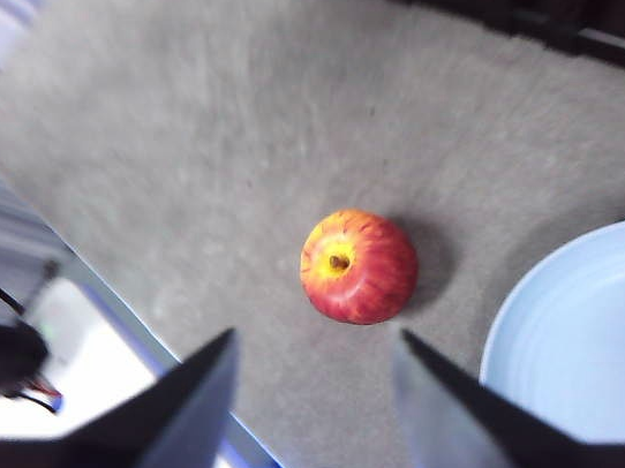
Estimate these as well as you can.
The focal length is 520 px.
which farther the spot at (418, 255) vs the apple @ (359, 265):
spot at (418, 255)
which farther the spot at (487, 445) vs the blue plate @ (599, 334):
blue plate @ (599, 334)
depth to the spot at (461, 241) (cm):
34.9
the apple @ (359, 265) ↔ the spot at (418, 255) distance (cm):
6.9
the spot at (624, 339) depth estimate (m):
0.289
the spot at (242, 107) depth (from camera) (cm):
48.0
